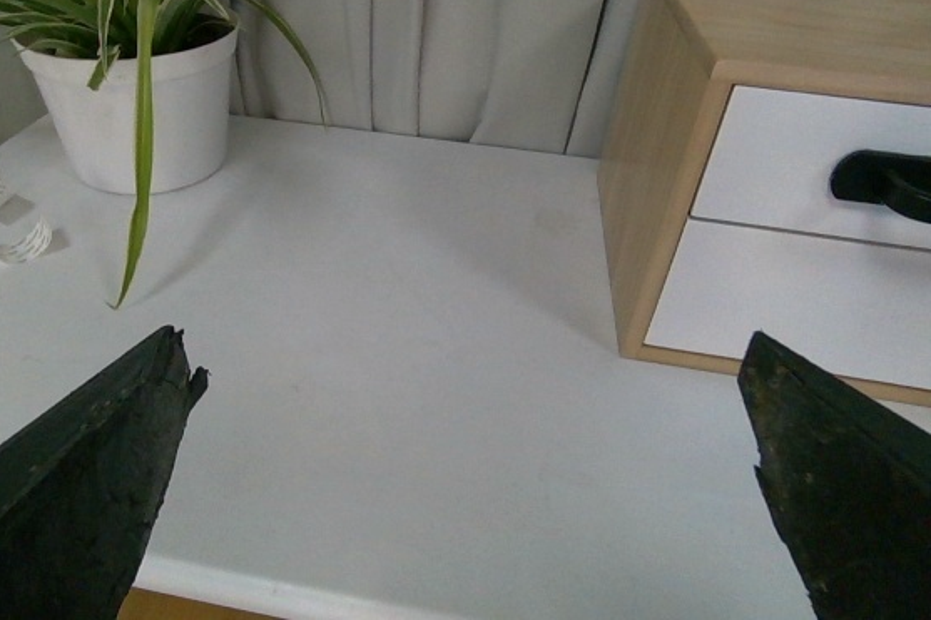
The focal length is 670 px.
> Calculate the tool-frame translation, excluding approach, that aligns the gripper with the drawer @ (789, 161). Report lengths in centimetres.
It's 20.1 cm to the right and 7.6 cm down in the gripper's frame.
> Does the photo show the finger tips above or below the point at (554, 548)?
The finger tips appear above the point at (554, 548) in the photo.
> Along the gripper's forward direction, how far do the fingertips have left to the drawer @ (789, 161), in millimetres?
About 245 mm along the axis.
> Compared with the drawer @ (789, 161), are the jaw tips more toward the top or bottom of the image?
The jaw tips are closer to the bottom edge than the drawer @ (789, 161).
